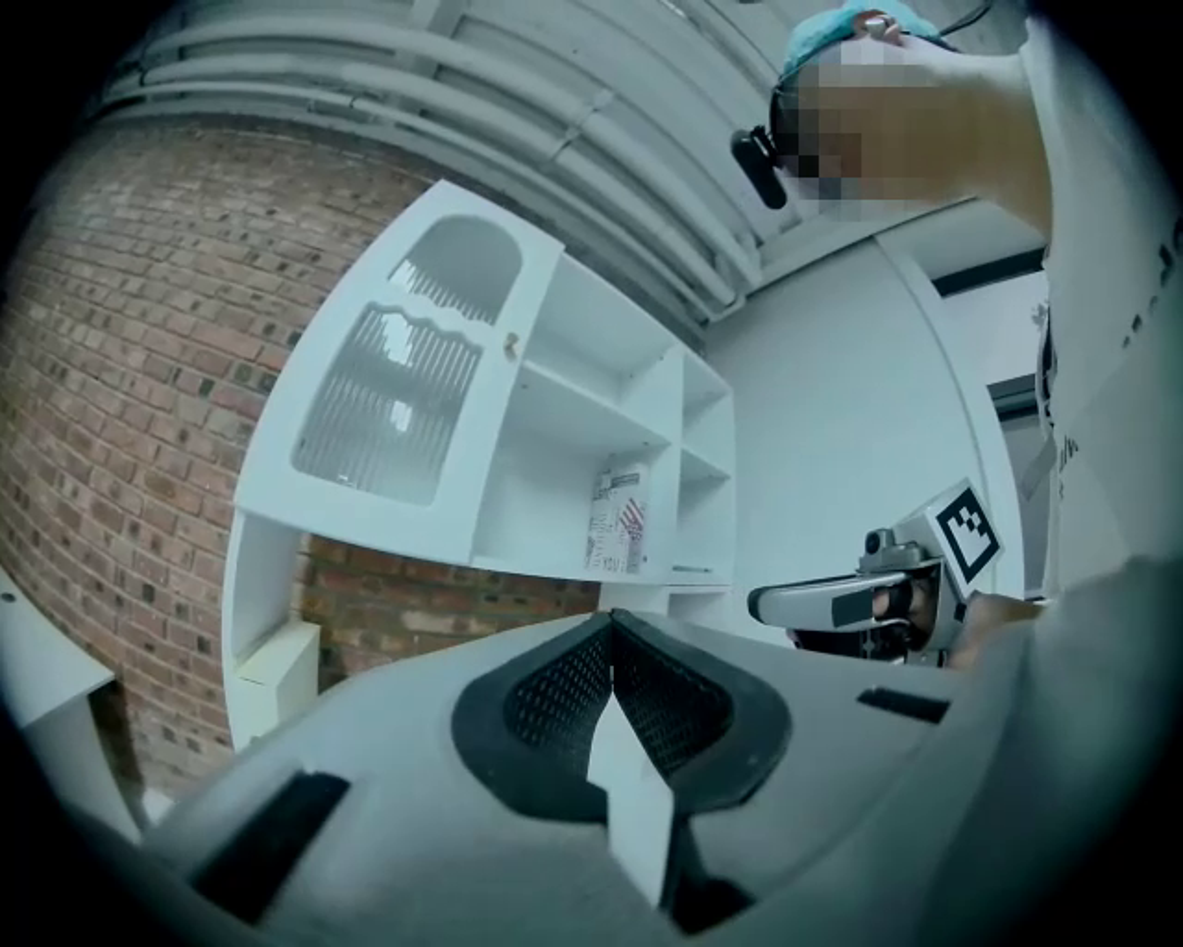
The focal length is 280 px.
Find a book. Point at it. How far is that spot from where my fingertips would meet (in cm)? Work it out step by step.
Where the fingertips would meet: pixel (619, 601), depth ≈ 11.0 cm
Book: pixel (620, 522), depth ≈ 63.8 cm
Ahead = object depth - fingertip depth = 63.8 - 11.0 = 52.8 cm
Right of the fingertips ≈ 3.8 cm
Down from the fingertips ≈ 6.2 cm
Straight-line distance = √(ahead² + right² + down²) = √(52.8² + 3.8² + 6.2²) = 53.3 cm
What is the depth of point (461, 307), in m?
0.363
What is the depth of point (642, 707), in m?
0.081
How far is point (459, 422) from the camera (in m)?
0.341
